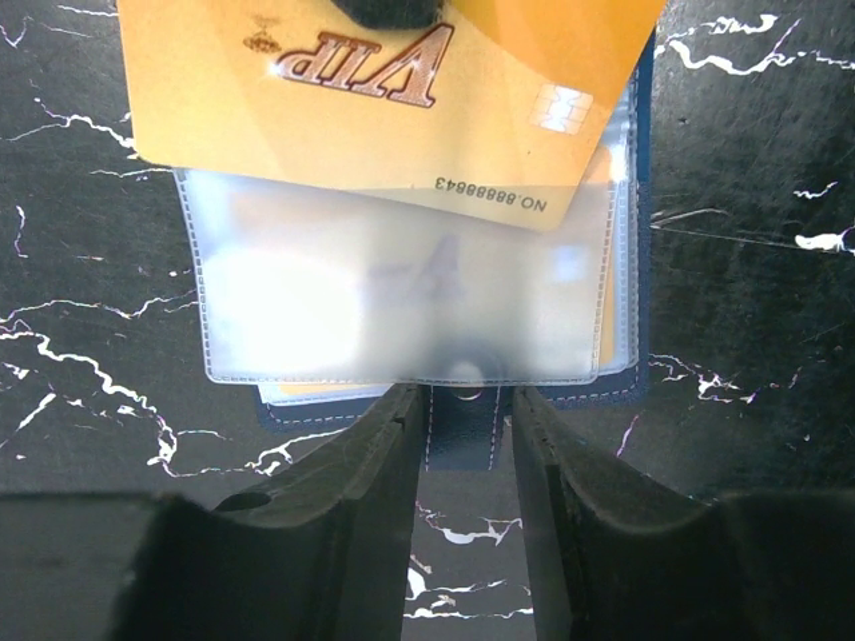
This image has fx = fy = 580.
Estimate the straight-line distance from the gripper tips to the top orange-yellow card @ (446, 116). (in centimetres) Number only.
7.1
